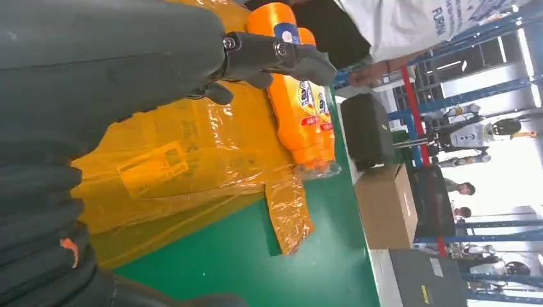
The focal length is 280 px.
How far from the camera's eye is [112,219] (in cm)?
24.5

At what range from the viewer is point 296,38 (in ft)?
1.497

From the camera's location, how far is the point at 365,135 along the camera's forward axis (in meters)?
0.851

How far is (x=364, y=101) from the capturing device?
0.862 metres

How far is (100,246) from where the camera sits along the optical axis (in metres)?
0.234

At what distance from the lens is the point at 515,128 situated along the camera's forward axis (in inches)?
99.74

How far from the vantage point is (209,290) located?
318mm

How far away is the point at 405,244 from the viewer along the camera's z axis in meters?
0.781

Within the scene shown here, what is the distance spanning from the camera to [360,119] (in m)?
0.855
